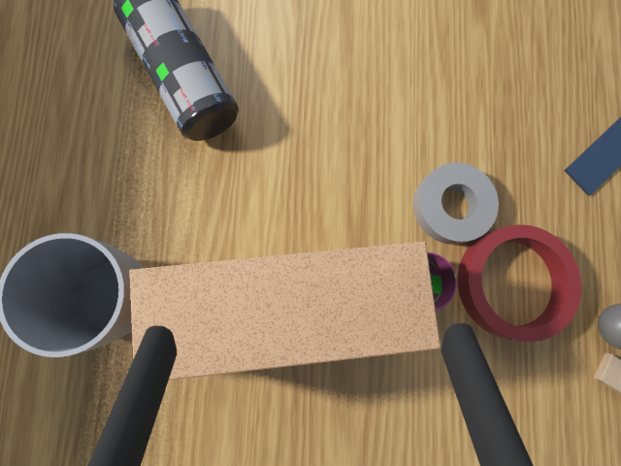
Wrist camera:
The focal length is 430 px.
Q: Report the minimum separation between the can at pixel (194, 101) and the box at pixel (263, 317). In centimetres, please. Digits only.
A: 12
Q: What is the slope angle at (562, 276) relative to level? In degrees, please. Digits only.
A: 89
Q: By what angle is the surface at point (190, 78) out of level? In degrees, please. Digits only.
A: 3
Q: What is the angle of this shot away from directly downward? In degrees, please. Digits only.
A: 9
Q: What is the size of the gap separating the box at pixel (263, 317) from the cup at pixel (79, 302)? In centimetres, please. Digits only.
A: 1
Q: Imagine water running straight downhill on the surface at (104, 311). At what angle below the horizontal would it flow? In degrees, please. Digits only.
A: 0
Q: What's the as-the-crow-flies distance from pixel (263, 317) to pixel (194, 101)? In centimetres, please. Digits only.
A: 19
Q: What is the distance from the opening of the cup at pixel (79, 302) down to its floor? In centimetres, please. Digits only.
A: 9
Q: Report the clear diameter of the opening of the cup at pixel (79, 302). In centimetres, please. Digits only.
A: 7
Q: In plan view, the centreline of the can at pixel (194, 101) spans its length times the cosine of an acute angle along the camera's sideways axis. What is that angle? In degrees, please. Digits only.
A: 60
